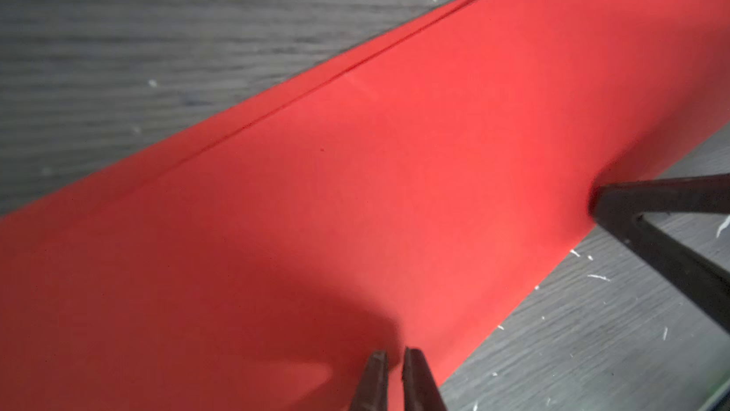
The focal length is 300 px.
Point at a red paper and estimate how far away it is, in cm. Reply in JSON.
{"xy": [181, 303], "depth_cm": 6.7}
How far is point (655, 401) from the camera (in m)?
0.202
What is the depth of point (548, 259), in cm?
12.5
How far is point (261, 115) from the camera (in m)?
0.069
